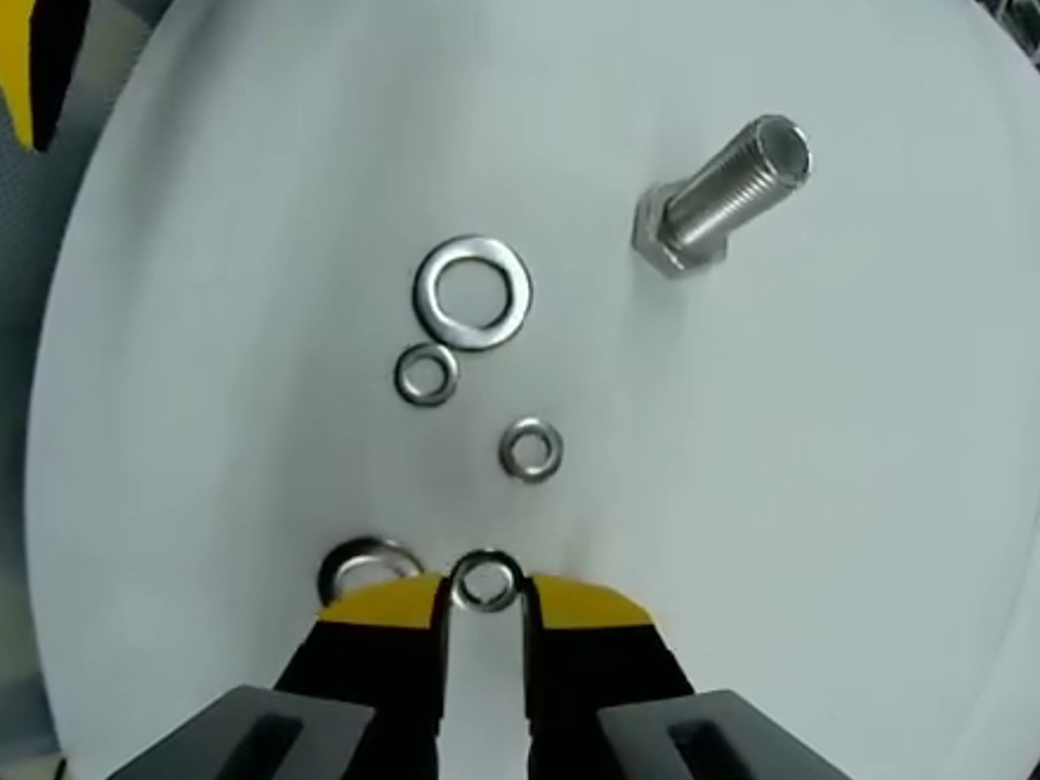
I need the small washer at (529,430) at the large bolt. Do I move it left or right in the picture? right
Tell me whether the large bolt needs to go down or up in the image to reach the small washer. down
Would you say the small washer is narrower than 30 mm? yes
